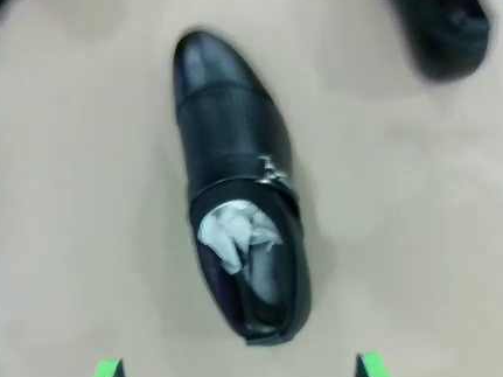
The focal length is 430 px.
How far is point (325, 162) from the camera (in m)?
0.361
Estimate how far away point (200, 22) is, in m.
0.367
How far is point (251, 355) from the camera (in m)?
0.395
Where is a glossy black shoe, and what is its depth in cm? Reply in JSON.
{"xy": [237, 179], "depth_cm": 28.8}
